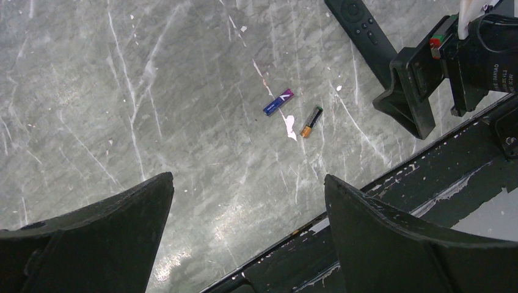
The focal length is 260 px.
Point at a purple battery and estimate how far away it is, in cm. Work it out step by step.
Location: (284, 97)
Opposite edges: (265, 113), (291, 91)
Apparent size = √((291 - 265)² + (113 - 91)²) = 34 px
Real size ≈ 4.3 cm
Distance = focal length · real size / apparent size = 260 · 4.3 / 34 = 32.9 cm
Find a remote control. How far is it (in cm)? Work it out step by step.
Location: (376, 49)
Opposite edges: (355, 45), (380, 27)
Apparent size = √((380 - 355)² + (45 - 27)²) = 31 px
Real size ≈ 4.1 cm
Distance = focal length · real size / apparent size = 260 · 4.1 / 31 = 34.4 cm
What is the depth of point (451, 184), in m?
0.381
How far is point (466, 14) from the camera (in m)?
0.198
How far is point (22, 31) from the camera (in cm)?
28.0
